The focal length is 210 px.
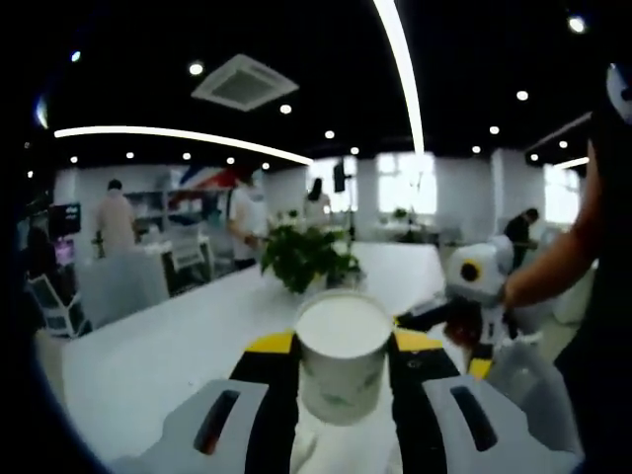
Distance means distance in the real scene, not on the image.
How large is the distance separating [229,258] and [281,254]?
54.74 inches

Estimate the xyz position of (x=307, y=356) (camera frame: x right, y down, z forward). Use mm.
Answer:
(-15, 56, 93)

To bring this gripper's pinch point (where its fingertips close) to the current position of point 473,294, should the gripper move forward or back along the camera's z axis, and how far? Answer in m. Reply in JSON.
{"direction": "forward", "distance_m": 0.083}

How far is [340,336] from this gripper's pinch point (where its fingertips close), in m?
0.029

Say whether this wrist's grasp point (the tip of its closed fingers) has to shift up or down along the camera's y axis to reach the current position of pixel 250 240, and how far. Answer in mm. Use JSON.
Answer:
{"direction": "up", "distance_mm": 72}

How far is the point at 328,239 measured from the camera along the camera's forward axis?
81.5cm

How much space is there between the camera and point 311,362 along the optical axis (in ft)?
0.305

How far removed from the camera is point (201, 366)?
404mm

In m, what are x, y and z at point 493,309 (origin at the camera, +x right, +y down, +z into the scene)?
(0.182, 0.077, 0.188)

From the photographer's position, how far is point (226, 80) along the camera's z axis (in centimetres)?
143.4

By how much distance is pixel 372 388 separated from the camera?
0.103 meters

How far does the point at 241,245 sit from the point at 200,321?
0.957 meters

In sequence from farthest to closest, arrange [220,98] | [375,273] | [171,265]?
[171,265] → [220,98] → [375,273]

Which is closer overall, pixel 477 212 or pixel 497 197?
pixel 497 197

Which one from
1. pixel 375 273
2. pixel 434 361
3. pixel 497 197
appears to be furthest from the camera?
pixel 497 197

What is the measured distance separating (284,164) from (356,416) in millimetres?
7016

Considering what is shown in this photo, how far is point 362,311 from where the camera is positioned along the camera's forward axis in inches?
4.37

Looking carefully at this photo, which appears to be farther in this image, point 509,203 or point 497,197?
point 497,197

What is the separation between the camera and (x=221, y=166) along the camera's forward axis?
5.238 m

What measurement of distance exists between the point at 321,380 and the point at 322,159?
6331 mm

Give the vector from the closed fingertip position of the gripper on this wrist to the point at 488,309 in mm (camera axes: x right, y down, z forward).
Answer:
(180, 27, 69)

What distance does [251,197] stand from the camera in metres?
1.577

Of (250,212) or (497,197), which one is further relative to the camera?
(497,197)

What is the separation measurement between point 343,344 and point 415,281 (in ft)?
3.322

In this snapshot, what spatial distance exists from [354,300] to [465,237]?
544.8 centimetres

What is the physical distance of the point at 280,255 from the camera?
0.752 m

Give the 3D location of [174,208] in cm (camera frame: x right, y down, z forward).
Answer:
(-393.4, -83.2, 389.5)
